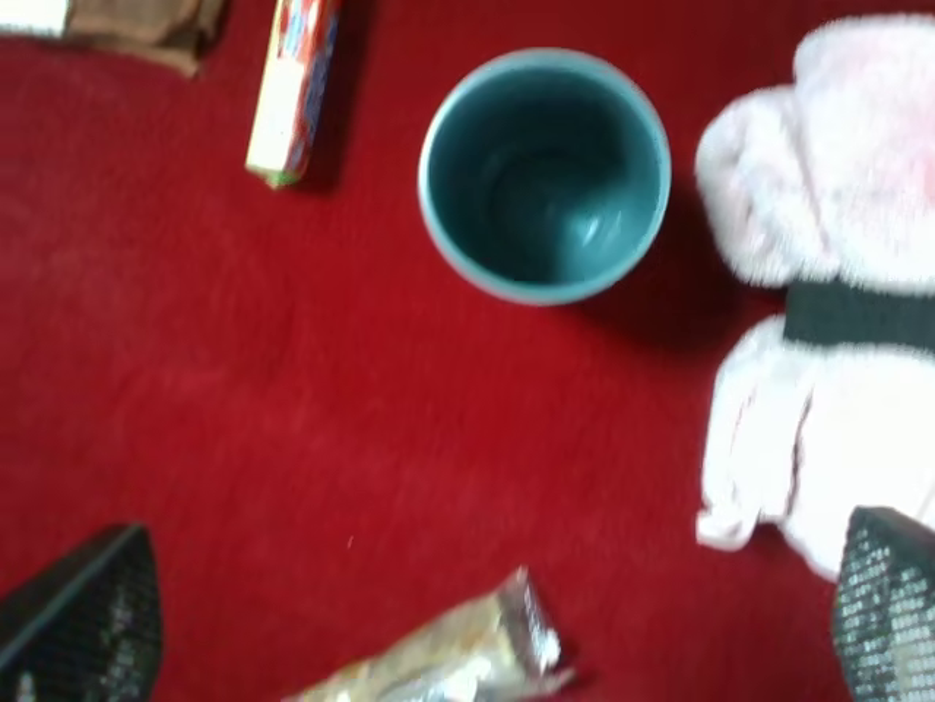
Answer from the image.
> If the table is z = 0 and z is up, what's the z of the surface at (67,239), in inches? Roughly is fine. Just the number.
0
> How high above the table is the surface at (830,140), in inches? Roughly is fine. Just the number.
3
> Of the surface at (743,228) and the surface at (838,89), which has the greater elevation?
surface at (838,89)
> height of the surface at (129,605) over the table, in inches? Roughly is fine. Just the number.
11
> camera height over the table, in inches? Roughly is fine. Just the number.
15
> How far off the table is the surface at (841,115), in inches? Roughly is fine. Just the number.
3
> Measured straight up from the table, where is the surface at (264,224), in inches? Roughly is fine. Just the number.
0
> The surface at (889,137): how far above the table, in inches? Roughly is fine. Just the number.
3
